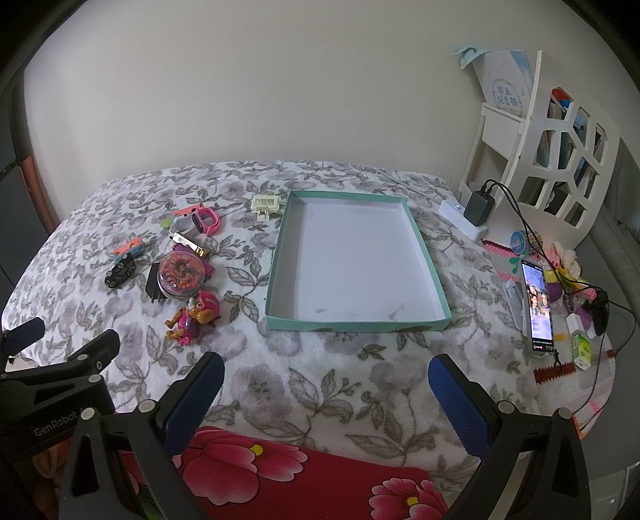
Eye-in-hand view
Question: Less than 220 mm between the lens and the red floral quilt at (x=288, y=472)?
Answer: yep

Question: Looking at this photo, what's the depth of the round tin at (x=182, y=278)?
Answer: 30.2 cm or so.

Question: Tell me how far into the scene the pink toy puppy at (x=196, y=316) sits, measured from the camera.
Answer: About 27.5 cm from the camera.

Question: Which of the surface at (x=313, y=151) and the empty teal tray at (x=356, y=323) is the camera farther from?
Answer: The surface at (x=313, y=151) is farther.

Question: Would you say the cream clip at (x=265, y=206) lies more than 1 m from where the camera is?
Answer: nope

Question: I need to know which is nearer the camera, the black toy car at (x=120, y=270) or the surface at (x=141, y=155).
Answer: It's the black toy car at (x=120, y=270).

